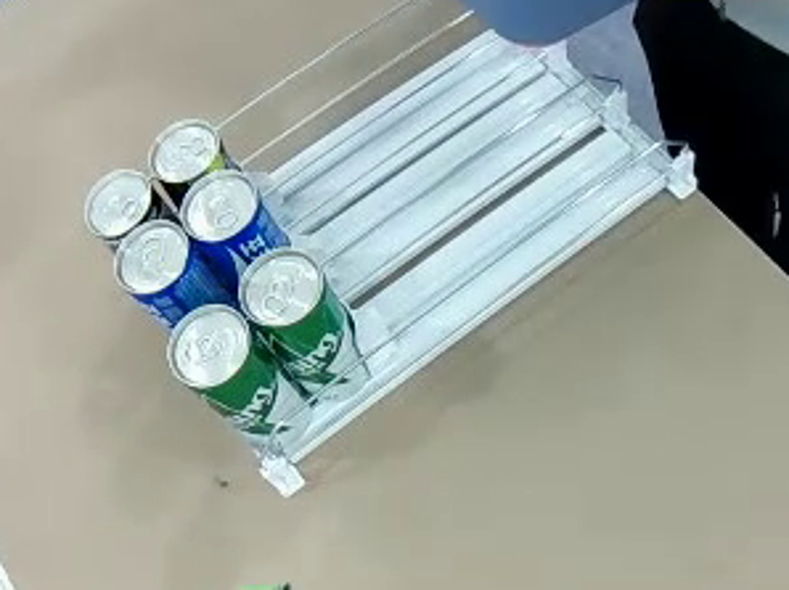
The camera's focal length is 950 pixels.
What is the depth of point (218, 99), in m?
0.781
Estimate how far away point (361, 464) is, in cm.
64.6
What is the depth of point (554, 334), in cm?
67.2
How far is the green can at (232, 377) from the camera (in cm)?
57.0
